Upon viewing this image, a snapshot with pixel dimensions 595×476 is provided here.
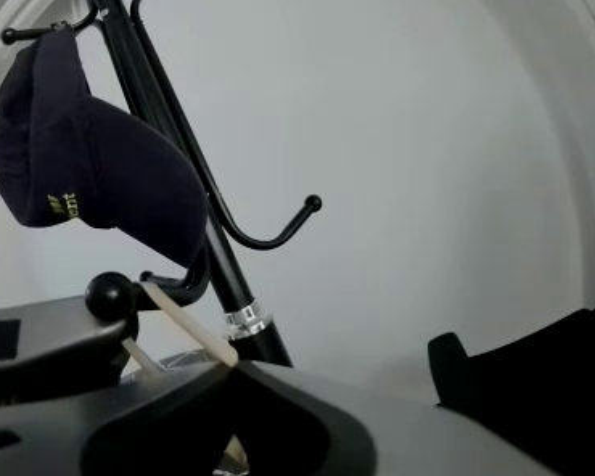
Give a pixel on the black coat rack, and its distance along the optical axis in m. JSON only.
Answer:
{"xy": [224, 270], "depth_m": 0.202}

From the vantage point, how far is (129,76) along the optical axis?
16.6 centimetres

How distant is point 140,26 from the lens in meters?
0.183

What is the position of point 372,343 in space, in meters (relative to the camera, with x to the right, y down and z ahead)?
(0.283, 0.376, 0.865)

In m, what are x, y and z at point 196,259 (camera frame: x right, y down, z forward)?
(-0.074, 0.017, 0.170)

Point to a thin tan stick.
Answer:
[185,322]

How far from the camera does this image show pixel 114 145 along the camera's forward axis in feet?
0.394

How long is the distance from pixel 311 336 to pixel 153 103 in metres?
0.854

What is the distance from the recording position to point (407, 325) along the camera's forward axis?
33.92 inches

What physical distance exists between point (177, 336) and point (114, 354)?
94.0cm

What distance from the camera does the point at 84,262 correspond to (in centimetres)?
79.2

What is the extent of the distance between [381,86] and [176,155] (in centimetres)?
87.3

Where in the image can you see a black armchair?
(563, 380)

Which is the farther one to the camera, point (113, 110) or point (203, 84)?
point (203, 84)

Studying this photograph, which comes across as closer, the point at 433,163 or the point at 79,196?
the point at 79,196

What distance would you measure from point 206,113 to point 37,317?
866 millimetres

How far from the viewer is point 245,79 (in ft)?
2.463

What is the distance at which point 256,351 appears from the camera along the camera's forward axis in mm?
207

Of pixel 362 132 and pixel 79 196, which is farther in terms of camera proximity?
pixel 362 132

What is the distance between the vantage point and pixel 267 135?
780 mm
